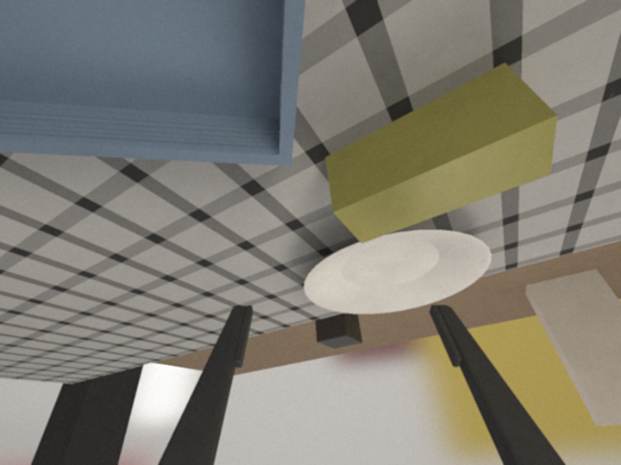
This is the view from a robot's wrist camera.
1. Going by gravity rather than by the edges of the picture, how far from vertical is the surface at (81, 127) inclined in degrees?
0
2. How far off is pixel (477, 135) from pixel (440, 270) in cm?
16
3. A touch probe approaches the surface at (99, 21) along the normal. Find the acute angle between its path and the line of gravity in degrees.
0
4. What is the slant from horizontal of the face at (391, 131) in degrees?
90
